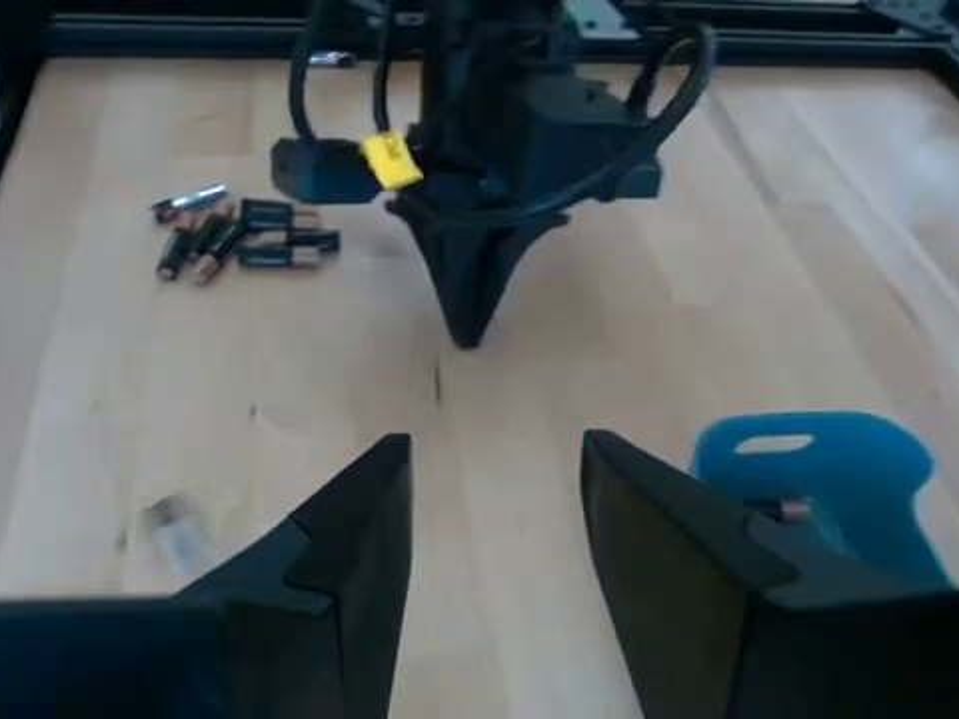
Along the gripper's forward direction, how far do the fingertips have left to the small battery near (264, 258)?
Roughly 25.1 cm.

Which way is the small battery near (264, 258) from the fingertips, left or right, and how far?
Left: 10.4 cm.

